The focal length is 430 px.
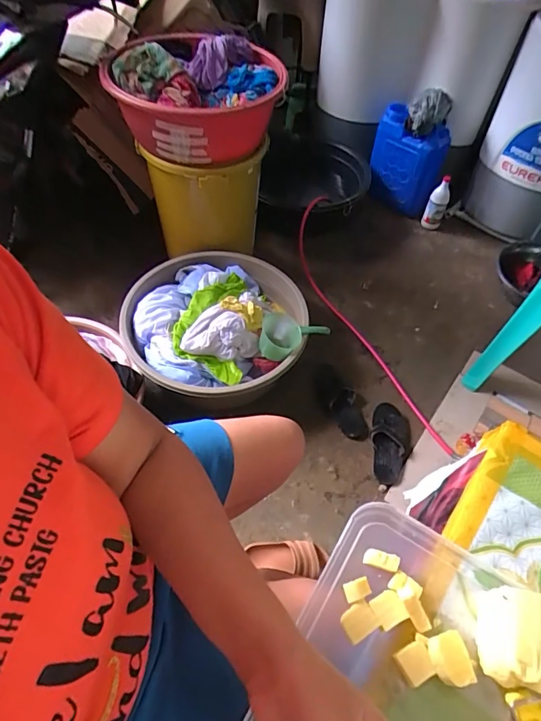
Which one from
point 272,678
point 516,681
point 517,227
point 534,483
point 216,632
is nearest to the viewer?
point 272,678

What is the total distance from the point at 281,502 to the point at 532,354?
3.640ft

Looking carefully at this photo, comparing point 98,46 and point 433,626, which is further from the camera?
point 98,46

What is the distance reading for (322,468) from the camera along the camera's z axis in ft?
4.499

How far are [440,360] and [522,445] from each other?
3.603 feet

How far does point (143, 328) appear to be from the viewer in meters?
1.429

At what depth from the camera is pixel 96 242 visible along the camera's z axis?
72.27 inches

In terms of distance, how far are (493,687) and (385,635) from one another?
10.9 centimetres

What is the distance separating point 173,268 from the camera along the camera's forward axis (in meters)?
1.639

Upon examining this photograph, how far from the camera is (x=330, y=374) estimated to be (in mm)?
1608

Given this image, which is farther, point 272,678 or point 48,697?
point 272,678

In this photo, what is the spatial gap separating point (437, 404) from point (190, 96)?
51.86 inches

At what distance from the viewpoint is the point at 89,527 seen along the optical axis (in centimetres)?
27.0

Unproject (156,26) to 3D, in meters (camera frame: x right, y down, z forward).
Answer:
(-0.446, -1.304, 1.693)

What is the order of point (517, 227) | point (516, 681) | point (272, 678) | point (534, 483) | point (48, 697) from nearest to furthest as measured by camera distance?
1. point (48, 697)
2. point (272, 678)
3. point (516, 681)
4. point (534, 483)
5. point (517, 227)

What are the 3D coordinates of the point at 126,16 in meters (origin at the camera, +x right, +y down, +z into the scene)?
(-0.500, -1.190, 1.500)

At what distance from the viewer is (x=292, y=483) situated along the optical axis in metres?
1.349

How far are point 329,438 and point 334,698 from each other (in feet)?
3.732

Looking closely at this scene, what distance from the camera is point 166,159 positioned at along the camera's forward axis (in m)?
1.402

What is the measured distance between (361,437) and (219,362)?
1.711 feet

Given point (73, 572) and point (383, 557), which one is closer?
point (73, 572)

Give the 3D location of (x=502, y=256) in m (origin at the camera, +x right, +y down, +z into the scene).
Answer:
(1.010, -0.454, 1.884)

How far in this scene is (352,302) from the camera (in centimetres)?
174.0
